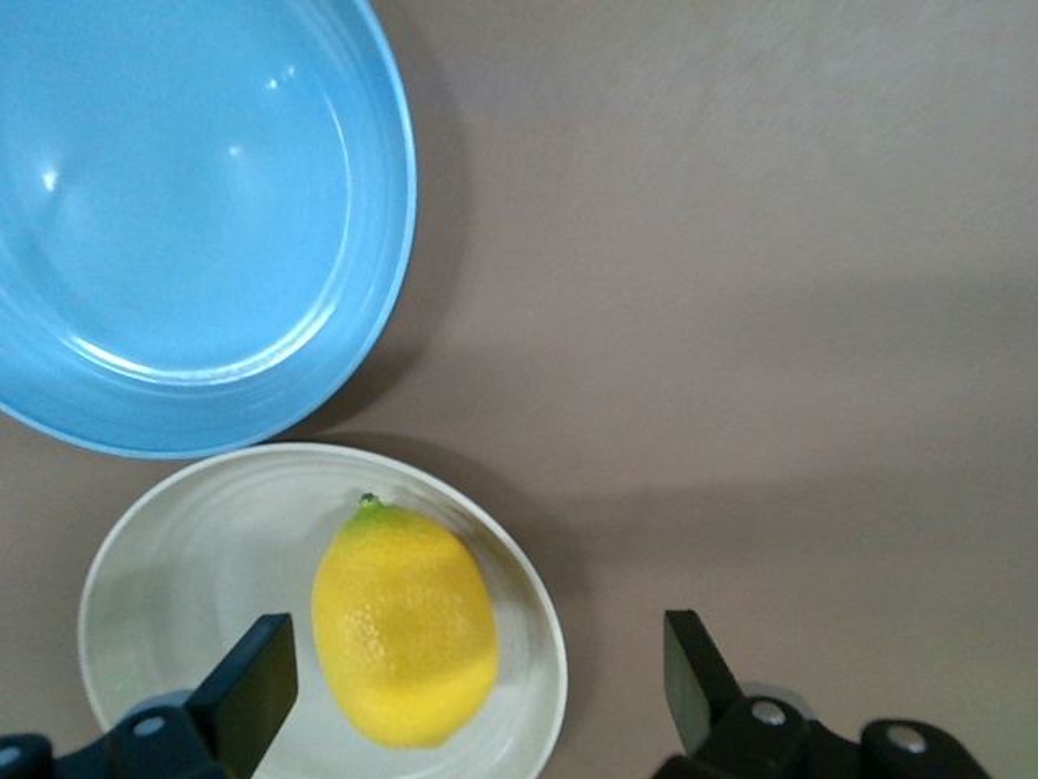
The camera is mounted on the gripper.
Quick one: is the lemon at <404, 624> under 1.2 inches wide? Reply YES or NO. NO
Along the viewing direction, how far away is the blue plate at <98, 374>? About 9.6 inches
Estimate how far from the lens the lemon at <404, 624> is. About 8.5 inches
